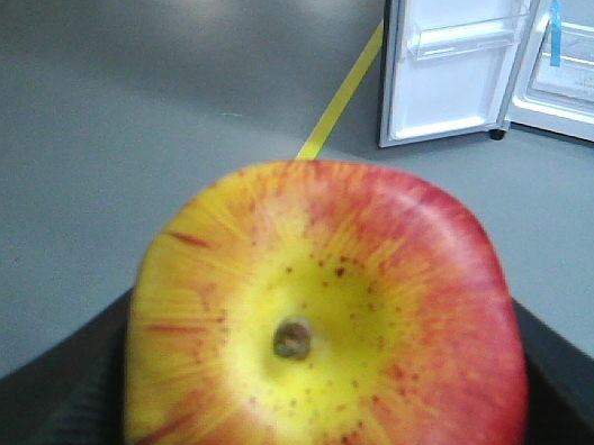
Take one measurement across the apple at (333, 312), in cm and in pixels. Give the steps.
Physical span: about 6.1 cm
Edges: (131, 312), (513, 312)
Span in the image = 513 - 131 = 382 px
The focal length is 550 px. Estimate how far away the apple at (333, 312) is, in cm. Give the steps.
Depth = focal length * physical span / span in the image = 550 * 6.1 / 382 = 8.8 cm
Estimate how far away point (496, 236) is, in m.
1.481
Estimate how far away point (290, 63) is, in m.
2.026
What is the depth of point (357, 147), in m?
1.720
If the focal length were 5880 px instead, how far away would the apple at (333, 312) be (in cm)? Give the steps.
Depth = focal length * physical span / span in the image = 5880 * 6.1 / 382 = 93.9 cm
